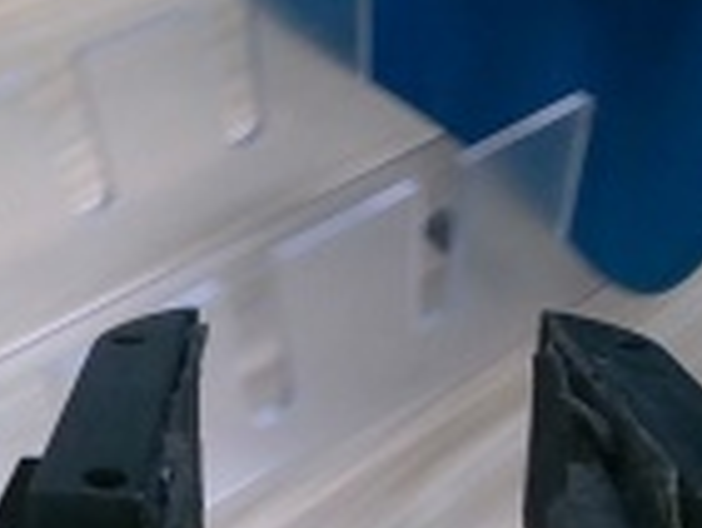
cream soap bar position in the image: not visible
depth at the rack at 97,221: 22.5 centimetres
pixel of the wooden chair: no wooden chair visible
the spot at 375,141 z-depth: 27.1 centimetres
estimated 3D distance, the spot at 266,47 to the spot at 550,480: 14.1 centimetres
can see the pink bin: no
